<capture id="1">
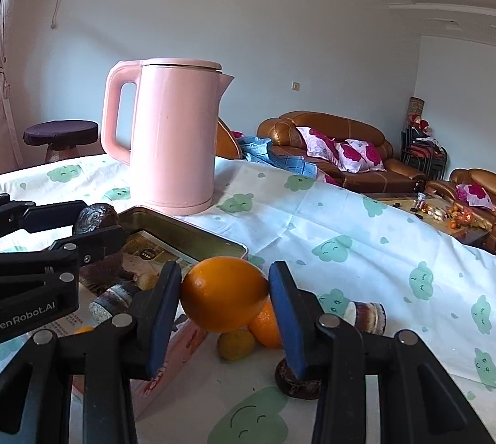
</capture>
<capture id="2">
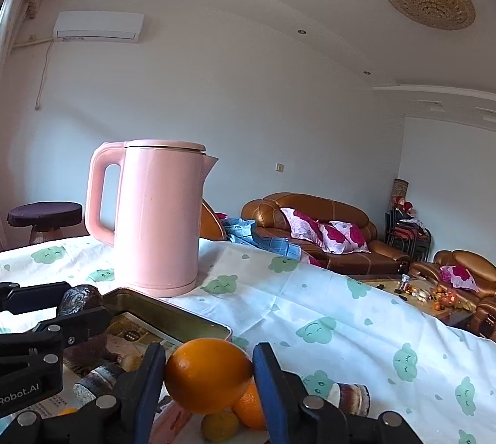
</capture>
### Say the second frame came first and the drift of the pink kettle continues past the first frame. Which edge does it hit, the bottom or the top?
the top

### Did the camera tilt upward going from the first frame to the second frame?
yes

